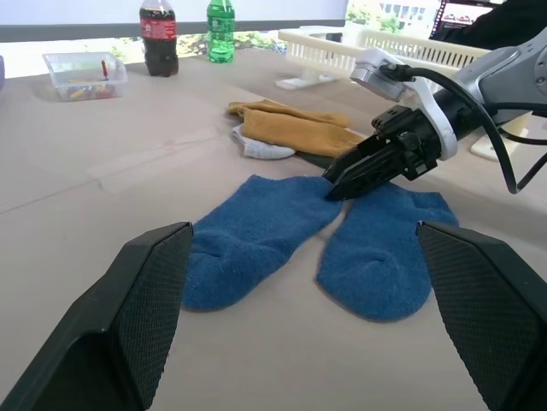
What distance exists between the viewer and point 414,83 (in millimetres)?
257

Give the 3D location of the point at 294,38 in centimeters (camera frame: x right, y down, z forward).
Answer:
(3.1, -26.0, 51.7)

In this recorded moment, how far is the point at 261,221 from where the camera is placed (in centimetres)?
26.2

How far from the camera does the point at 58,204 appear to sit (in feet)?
0.864

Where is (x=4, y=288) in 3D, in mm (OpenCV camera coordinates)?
(-156, 47, 191)

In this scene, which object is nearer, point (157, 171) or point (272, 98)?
point (157, 171)

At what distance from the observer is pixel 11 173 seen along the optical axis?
0.293 meters

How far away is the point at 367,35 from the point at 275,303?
2.080 ft

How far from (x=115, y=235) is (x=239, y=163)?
146 mm

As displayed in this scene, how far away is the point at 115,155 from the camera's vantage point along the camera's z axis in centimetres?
33.4

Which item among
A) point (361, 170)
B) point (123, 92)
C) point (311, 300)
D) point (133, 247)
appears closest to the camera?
point (133, 247)

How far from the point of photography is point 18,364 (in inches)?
6.15

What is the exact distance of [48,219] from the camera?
247 millimetres

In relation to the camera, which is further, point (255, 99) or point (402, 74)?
point (255, 99)

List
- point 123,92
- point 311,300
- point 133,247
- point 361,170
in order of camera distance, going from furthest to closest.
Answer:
point 123,92, point 361,170, point 311,300, point 133,247

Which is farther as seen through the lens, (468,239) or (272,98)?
(272,98)

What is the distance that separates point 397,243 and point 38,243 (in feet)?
0.830

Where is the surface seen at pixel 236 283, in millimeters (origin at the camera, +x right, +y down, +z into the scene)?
(-23, 47, 208)

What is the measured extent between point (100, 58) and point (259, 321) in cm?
49.6

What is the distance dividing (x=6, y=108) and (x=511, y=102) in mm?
542

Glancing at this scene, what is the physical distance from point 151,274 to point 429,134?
25.7cm

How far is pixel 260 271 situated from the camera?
0.715 feet

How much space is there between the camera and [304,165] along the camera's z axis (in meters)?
0.348
